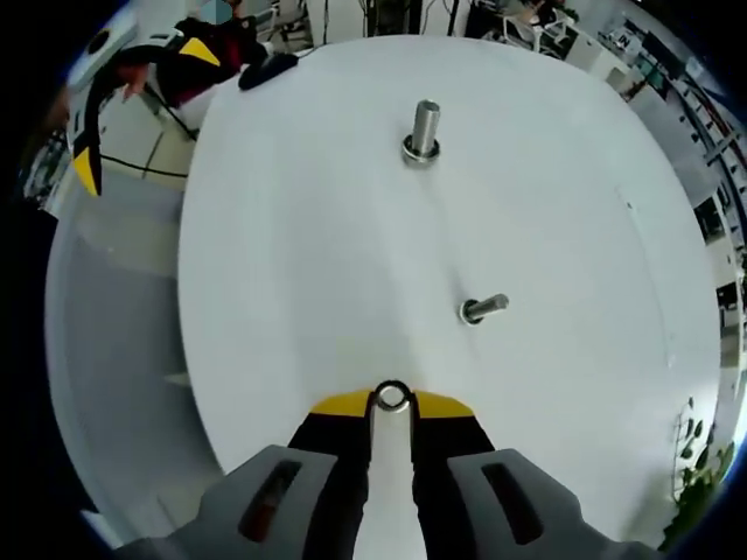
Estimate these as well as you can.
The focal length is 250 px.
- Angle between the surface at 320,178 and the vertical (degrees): 90
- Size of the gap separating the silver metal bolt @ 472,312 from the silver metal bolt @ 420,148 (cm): 12.4
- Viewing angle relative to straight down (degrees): 14
